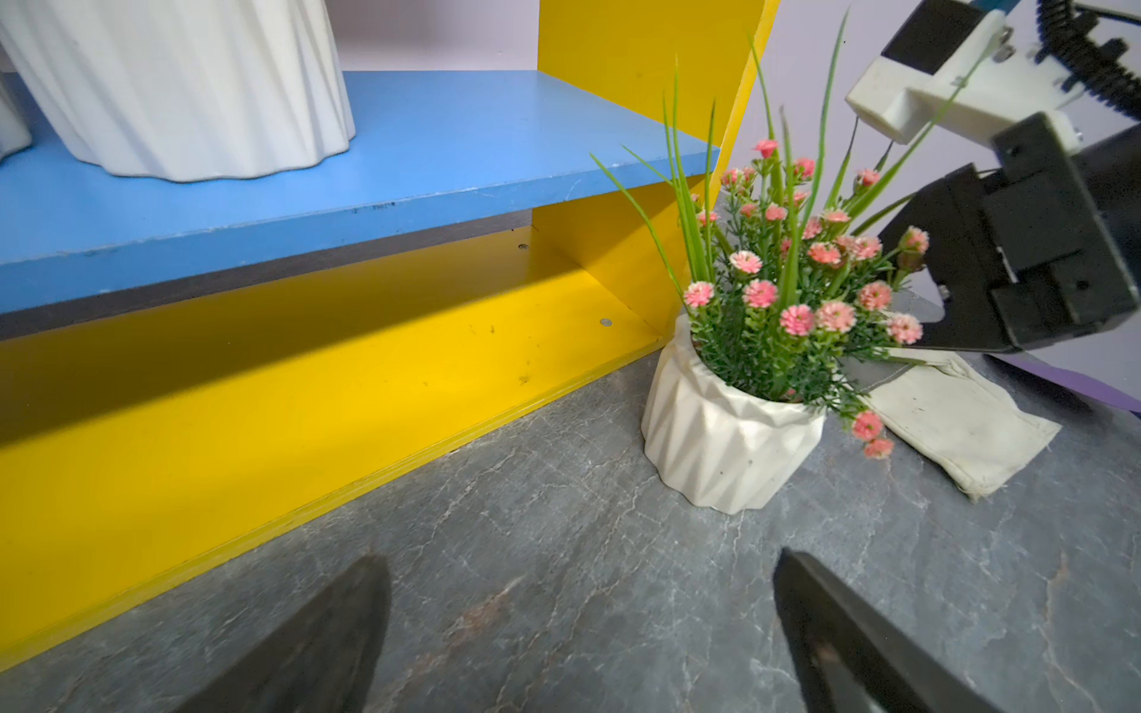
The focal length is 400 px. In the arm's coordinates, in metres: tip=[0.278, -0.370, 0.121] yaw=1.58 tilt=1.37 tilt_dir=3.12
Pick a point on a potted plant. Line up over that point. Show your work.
Potted plant: at (786, 298)
Going straight down, the gripper lands at: (545, 704)
Error right in the image ≈ 0.073 m
Error up in the image ≈ 0.080 m
Image right, in the arm's axes = (cos(yaw), sin(yaw)) = (cos(1.58), sin(1.58)) = (-0.009, 1.000)
Image up, in the arm's axes = (-sin(yaw), cos(yaw)) = (-1.000, -0.009)
Move = error right × image right + error up × image up = 0.073 × (-0.009, 1.000) + 0.080 × (-1.000, -0.009) = (-0.081, 0.072) m
New position = tip + move = (0.278, -0.370) + (-0.081, 0.072) = (0.197, -0.298) m
Distance to move = √((-0.081)² + 0.072²) = 0.108 m
Already lined up (within 0.02 m)? 0.108 ≥ 0.02, so no
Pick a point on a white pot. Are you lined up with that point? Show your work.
White pot: at (727, 441)
Going straight down, the gripper lands at: (545, 704)
Error right in the image ≈ 0.079 m
Error up in the image ≈ 0.081 m
Image right, in the arm's axes = (cos(yaw), sin(yaw)) = (cos(1.58), sin(1.58)) = (-0.009, 1.000)
Image up, in the arm's axes = (-sin(yaw), cos(yaw)) = (-1.000, -0.009)
Move = error right × image right + error up × image up = 0.079 × (-0.009, 1.000) + 0.081 × (-1.000, -0.009) = (-0.082, 0.078) m
New position = tip + move = (0.278, -0.370) + (-0.082, 0.078) = (0.196, -0.292) m
Distance to move = √((-0.082)² + 0.078²) = 0.113 m
Lined up (within 0.02 m)? 0.113 ≥ 0.02, so no
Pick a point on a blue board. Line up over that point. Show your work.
Blue board: at (469, 144)
Going straight down, the gripper lands at: (545, 704)
Error right in the image ≈ -0.055 m
Error up in the image ≈ 0.163 m
Image right, in the arm's axes = (cos(yaw), sin(yaw)) = (cos(1.58), sin(1.58)) = (-0.009, 1.000)
Image up, in the arm's axes = (-sin(yaw), cos(yaw)) = (-1.000, -0.009)
Move = error right × image right + error up × image up = -0.055 × (-0.009, 1.000) + 0.163 × (-1.000, -0.009) = (-0.163, -0.056) m
New position = tip + move = (0.278, -0.370) + (-0.163, -0.056) = (0.115, -0.426) m
Distance to move = √((-0.163)² + (-0.056)²) = 0.172 m
Already lined up (within 0.02 m)? 0.172 ≥ 0.02, so no
